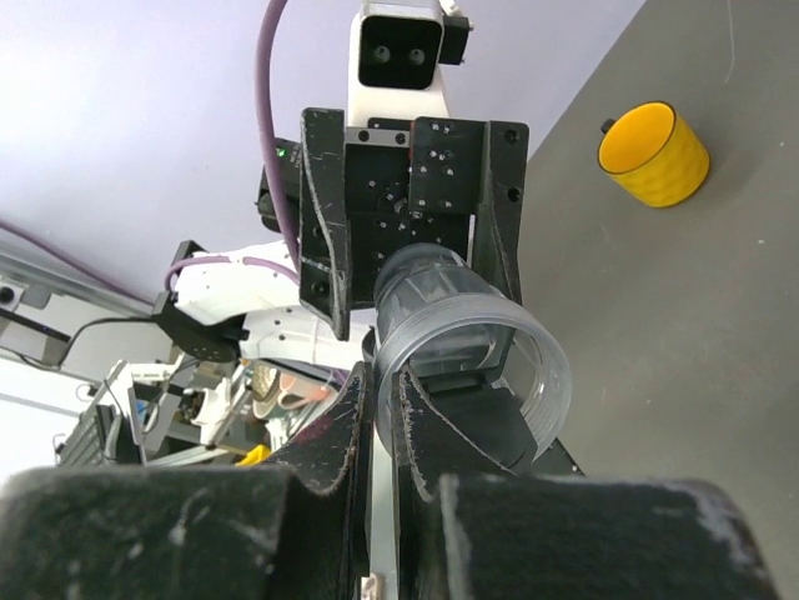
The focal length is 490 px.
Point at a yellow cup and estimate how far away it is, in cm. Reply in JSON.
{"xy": [651, 153], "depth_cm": 53.4}
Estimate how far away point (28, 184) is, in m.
0.68
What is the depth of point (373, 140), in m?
0.26
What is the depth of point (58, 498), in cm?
3.3
